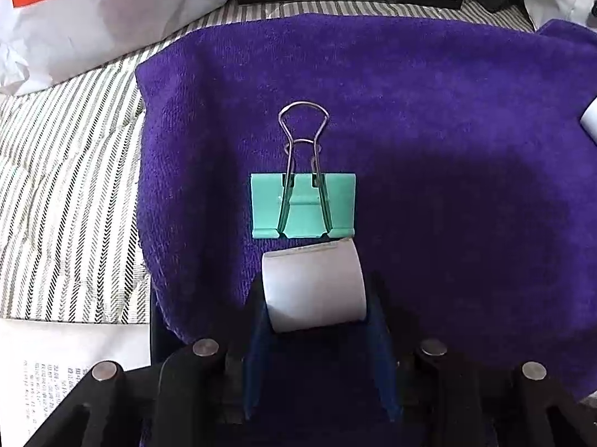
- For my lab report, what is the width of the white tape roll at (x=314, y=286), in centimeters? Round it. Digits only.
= 3
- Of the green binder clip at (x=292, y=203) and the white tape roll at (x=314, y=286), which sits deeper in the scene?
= green binder clip
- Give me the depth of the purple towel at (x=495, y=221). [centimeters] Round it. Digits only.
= 15
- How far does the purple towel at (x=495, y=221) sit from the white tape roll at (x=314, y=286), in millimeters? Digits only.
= 97
